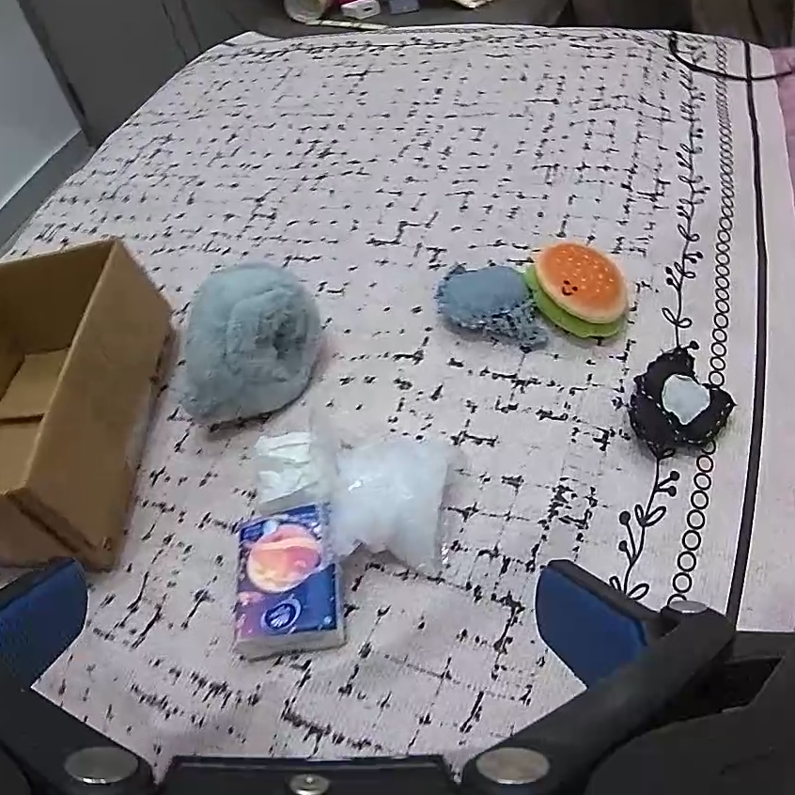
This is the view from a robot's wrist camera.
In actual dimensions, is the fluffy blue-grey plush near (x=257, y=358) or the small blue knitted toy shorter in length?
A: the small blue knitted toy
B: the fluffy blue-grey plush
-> A
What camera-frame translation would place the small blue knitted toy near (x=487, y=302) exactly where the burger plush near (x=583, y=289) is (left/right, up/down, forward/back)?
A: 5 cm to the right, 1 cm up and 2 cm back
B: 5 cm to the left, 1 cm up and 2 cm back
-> A
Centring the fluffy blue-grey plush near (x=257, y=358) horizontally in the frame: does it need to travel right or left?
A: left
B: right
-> B
